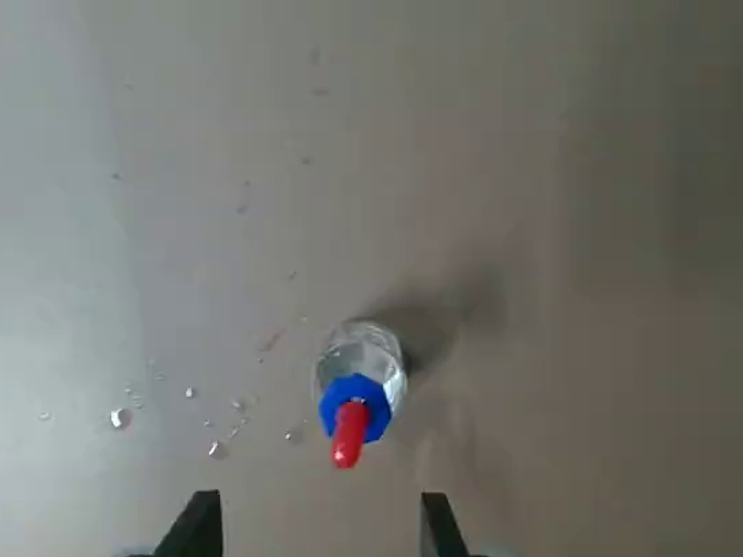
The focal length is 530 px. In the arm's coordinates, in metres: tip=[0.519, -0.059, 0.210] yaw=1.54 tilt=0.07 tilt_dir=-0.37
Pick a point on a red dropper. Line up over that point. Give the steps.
Red dropper: pixel (352, 420)
Spot straight below the gripper: (340, 402)
Error right in the picture ≈ 0.006 m
Error up in the picture ≈ -0.005 m
Picture right, in the arm's axes = (cos(yaw), sin(yaw)) = (cos(1.54), sin(1.54)) = (0.031, 1.000)
Picture up, in the arm's axes = (-sin(yaw), cos(yaw)) = (-1.000, 0.031)
Move = error right × picture right + error up × picture up = 0.006 × (0.031, 1.000) + (-0.005) × (-1.000, 0.031) = (0.005, 0.006) m
Target = tip + move = (0.519, -0.059) + (0.005, 0.006) = (0.524, -0.053) m
Distance to move = √(0.005² + 0.006²) = 0.008 m
Lined up to begin with (within 0.02 m)? 0.008 < 0.02, so yes
